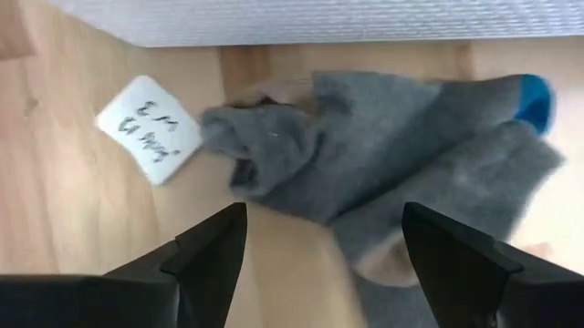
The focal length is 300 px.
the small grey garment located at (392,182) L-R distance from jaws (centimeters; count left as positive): -3.4
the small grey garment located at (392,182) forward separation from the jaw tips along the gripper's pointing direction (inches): 1.2
